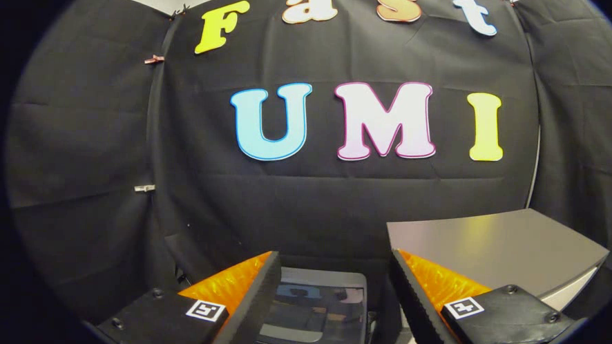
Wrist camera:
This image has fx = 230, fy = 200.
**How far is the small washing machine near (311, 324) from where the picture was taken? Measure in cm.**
Approximately 36.5 centimeters.

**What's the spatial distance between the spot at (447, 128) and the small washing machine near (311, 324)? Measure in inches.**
Approximately 31.3 inches.

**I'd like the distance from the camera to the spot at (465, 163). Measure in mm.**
Approximately 669 millimeters.

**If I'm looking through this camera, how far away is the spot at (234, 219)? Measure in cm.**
Approximately 90.4 centimeters.

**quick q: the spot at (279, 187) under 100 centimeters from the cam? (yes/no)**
Yes.

